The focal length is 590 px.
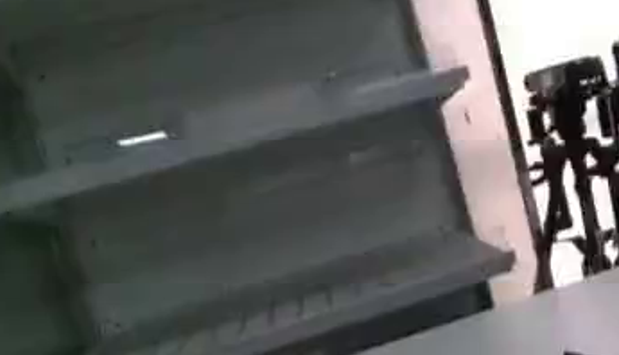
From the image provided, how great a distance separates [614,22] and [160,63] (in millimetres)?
1275

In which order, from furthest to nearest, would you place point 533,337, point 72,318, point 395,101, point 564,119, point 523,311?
point 72,318, point 564,119, point 395,101, point 523,311, point 533,337

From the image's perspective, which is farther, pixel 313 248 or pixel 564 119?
pixel 313 248

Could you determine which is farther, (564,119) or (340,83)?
(340,83)

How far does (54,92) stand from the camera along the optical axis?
4.756ft

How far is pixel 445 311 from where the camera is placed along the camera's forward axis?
1402mm

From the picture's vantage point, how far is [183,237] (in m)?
1.426

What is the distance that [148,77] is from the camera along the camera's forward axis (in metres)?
1.451

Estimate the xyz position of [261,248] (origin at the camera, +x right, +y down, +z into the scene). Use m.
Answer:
(-0.109, 0.169, 1.429)

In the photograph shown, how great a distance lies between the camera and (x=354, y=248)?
1.434m

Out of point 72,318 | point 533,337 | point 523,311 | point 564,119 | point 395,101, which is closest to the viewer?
point 533,337

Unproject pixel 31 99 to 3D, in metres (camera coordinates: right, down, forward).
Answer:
(-0.607, -0.169, 1.449)

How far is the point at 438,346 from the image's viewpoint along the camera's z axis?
59.0cm

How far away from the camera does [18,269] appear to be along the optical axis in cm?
123.8

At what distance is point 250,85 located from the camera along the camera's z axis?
57.29 inches

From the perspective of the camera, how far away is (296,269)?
1.433 m

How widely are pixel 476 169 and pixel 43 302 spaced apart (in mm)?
1007

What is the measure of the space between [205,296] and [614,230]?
3.064ft

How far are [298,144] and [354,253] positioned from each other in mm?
293

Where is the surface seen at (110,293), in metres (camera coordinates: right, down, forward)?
(-0.446, 0.267, 1.426)

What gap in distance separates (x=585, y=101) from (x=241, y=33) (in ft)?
2.617

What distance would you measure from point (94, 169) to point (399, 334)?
0.761m

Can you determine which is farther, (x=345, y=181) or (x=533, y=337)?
(x=345, y=181)
